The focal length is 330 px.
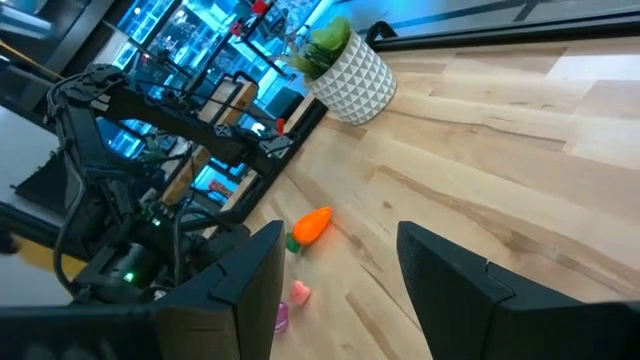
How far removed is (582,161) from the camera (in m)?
0.294

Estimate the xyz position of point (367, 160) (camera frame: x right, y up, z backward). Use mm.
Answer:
(81, 30, -542)

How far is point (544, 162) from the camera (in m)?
0.319

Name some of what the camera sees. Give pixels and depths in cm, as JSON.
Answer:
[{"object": "orange carrot", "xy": [312, 225], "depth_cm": 51.2}]

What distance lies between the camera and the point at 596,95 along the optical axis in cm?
31.8

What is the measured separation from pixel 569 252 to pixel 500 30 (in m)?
0.336

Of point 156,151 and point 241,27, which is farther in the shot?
point 241,27

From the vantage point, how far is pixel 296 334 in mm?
442

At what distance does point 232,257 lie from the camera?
0.247ft

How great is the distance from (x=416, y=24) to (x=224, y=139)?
8.390 ft

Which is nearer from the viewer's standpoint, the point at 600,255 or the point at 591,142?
the point at 600,255

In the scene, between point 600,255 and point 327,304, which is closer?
point 600,255

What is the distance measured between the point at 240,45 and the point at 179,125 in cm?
396.6

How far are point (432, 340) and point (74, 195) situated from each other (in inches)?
16.09

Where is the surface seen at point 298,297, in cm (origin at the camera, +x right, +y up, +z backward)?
(-2.8, -16.8, -46.1)

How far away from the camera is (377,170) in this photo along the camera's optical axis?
50.8 centimetres

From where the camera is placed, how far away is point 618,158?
0.901ft

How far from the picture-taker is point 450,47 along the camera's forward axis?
545mm
